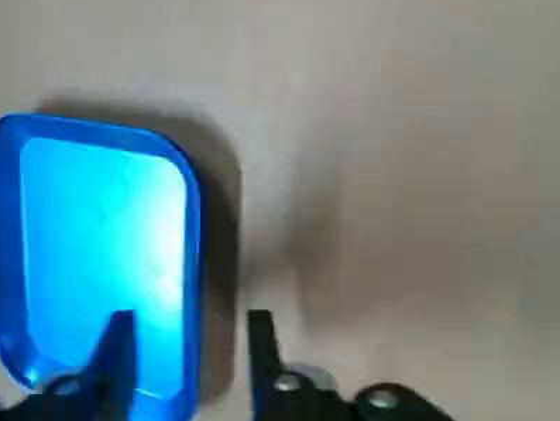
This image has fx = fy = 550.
Q: How far left or right should I steer the arm to line up with the small blue parts tray located at (92, 204)?
A: left 3.5 cm
Q: Report the depth value at the small blue parts tray located at (92, 204).
A: 18.1 cm
Q: up/down in my cam frame to face the small blue parts tray located at (92, 204)
A: up
